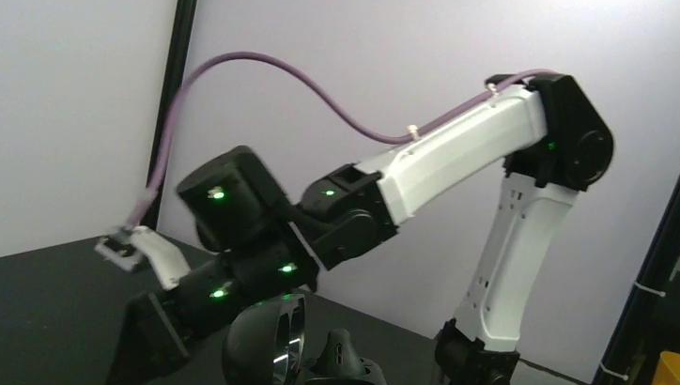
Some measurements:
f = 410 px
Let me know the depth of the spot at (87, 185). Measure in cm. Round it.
82 cm or so.

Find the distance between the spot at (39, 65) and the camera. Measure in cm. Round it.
Maybe 66 cm.

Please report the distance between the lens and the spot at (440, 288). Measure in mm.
About 803 mm.

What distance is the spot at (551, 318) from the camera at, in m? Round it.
0.75 m from the camera.

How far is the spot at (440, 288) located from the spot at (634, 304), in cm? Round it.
About 32 cm apart.

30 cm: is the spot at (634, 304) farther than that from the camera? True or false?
True

